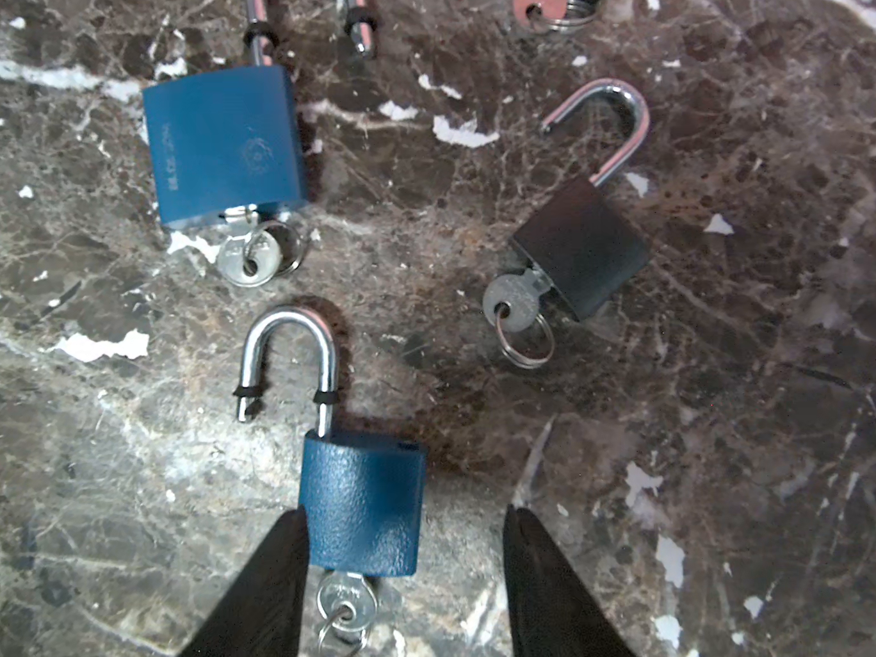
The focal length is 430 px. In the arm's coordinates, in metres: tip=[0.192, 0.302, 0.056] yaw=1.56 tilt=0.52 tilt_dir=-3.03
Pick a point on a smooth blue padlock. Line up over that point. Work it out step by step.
Smooth blue padlock: pixel (226, 144)
Going straight down, the gripper lands at: (405, 477)
Gap right in the image: about -0.052 m
Gap up in the image: about 0.091 m
Image right, in the arm's axes = (cos(yaw), sin(yaw)) = (cos(1.56), sin(1.56)) = (0.011, 1.000)
Image up, in the arm's axes = (-sin(yaw), cos(yaw)) = (-1.000, 0.011)
Move = gap right * image right + gap up * image up = -0.052 * (0.011, 1.000) + 0.091 * (-1.000, 0.011) = (-0.092, -0.051) m
Target = tip + move = (0.192, 0.302) + (-0.092, -0.051) = (0.100, 0.251) m
Length of the move = sqrt((-0.092)^2 + (-0.051)^2) = 0.105 m
Lined up to begin with (within 0.02 m)? 0.105 >= 0.02, so no
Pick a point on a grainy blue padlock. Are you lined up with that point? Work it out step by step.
Grainy blue padlock: pixel (362, 499)
Going straight down, the gripper lands at: (405, 477)
Gap right in the image: about -0.013 m
Gap up in the image: about -0.006 m
Image right, in the arm's axes = (cos(yaw), sin(yaw)) = (cos(1.56), sin(1.56)) = (0.011, 1.000)
Image up, in the arm's axes = (-sin(yaw), cos(yaw)) = (-1.000, 0.011)
Move = gap right * image right + gap up * image up = -0.013 * (0.011, 1.000) + (-0.006) * (-1.000, 0.011) = (0.006, -0.013) m
Target = tip + move = (0.192, 0.302) + (0.006, -0.013) = (0.198, 0.289) m
Length of the move = sqrt(0.006^2 + (-0.013)^2) = 0.014 m
Lined up (within 0.02 m)? 0.014 < 0.02, so yes
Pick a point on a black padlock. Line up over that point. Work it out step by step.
Black padlock: pixel (581, 251)
Going straight down, the gripper lands at: (405, 477)
Gap right in the image: about 0.051 m
Gap up in the image: about 0.062 m
Image right, in the arm's axes = (cos(yaw), sin(yaw)) = (cos(1.56), sin(1.56)) = (0.011, 1.000)
Image up, in the arm's axes = (-sin(yaw), cos(yaw)) = (-1.000, 0.011)
Move = gap right * image right + gap up * image up = 0.051 * (0.011, 1.000) + 0.062 * (-1.000, 0.011) = (-0.061, 0.052) m
Target = tip + move = (0.192, 0.302) + (-0.061, 0.052) = (0.131, 0.354) m
Length of the move = sqrt((-0.061)^2 + 0.052^2) = 0.080 m
Lined up to begin with (within 0.02 m)? 0.080 >= 0.02, so no
